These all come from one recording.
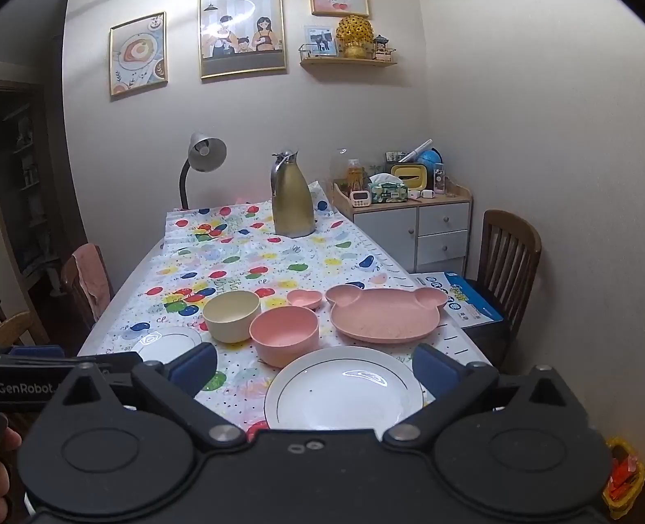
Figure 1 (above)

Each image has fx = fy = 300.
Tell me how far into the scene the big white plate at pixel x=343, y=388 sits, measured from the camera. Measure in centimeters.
40.1
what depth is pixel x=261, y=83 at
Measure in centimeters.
116.6
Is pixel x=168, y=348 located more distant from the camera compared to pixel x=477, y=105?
Nope.
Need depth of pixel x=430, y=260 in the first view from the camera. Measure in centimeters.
130.9
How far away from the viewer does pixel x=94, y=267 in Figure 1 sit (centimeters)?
111.4
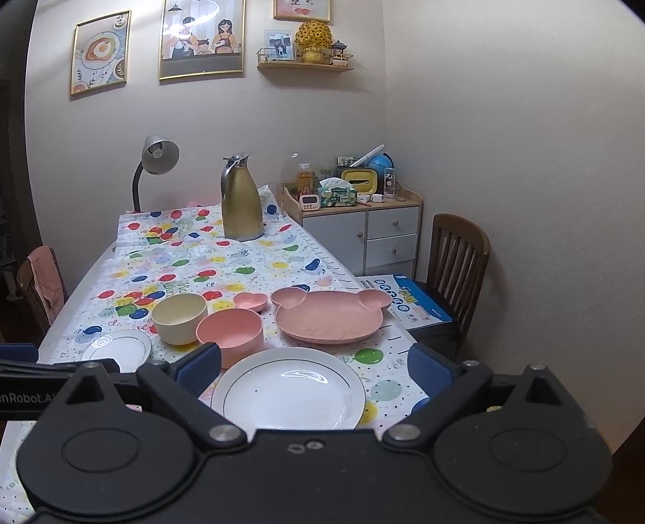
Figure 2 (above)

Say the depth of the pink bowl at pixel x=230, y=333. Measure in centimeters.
50.7
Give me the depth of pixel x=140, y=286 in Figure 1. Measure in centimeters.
74.6
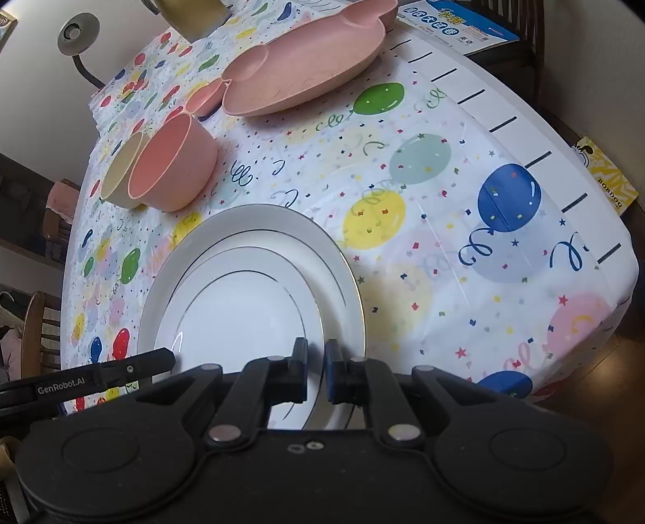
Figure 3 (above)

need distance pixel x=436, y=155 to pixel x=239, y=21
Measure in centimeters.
60.3
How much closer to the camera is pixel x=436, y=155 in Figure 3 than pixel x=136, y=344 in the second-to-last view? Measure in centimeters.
29.3
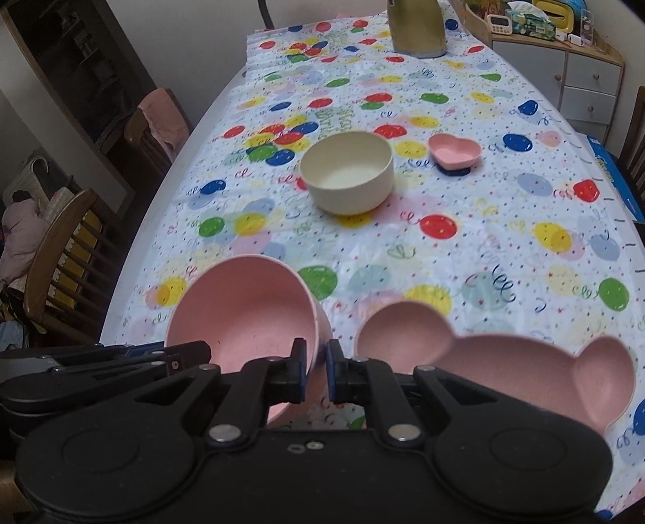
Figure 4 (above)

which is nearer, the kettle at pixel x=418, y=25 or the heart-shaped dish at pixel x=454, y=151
heart-shaped dish
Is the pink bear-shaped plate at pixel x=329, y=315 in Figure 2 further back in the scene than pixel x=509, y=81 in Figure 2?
Nope.
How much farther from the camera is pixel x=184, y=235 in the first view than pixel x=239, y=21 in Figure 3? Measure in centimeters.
56.8
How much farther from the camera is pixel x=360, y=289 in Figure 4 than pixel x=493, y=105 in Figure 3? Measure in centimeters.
11.8
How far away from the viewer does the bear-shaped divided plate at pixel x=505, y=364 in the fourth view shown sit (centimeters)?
18.5
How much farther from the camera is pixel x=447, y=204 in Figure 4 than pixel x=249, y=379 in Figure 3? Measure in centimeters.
24.8
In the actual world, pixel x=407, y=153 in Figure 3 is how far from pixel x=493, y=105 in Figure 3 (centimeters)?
8.1
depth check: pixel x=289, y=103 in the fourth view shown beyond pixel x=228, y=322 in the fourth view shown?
Yep.
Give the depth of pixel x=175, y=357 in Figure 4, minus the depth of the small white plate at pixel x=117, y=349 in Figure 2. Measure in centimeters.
-31.0
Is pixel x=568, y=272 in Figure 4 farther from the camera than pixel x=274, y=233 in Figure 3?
Yep.
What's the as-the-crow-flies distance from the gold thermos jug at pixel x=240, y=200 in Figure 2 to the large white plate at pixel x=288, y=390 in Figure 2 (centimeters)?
68.5
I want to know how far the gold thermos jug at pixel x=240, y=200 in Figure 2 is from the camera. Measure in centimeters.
93.2
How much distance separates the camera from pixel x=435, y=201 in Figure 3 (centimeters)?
18.0
